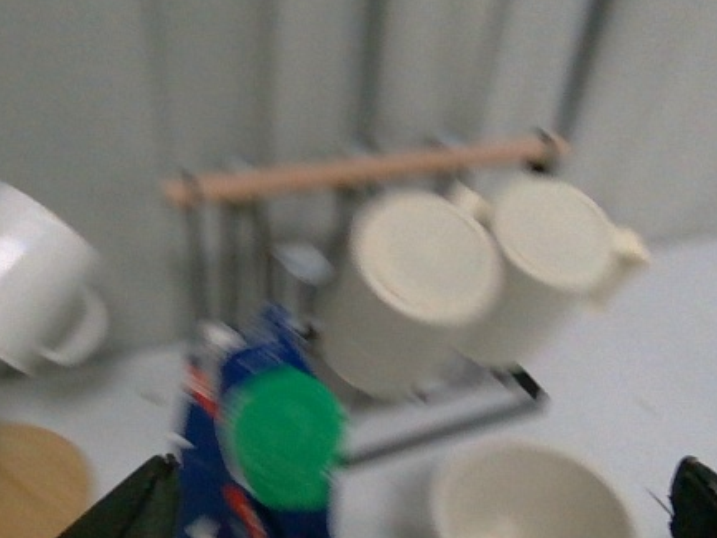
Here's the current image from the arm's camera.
### Nearer to camera: the surface at column 366, row 510, or the surface at column 375, row 307?
(A) the surface at column 375, row 307 (B) the surface at column 366, row 510
A

### What's the distance from my viewpoint to the surface at column 428, row 426?
(A) 42.7 cm (B) 78.5 cm
A

### Which has the larger depth value, the surface at column 290, row 371 or the surface at column 327, row 38?
(A) the surface at column 290, row 371 (B) the surface at column 327, row 38
B

### From this vantage point, how far off is the surface at column 626, row 25?
(A) 99.7 cm (B) 45.6 cm (C) 67.4 cm
B

### What is the depth value of the surface at column 481, row 52?
(A) 77.2 cm (B) 41.7 cm
B

### What distance separates the surface at column 626, row 25 from the surface at column 481, row 52?
(A) 2.7 cm (B) 11.5 cm (C) 5.6 cm
B

### So how far is the surface at column 327, row 38 from the surface at column 290, row 371?
(A) 26.9 cm (B) 13.9 cm
A

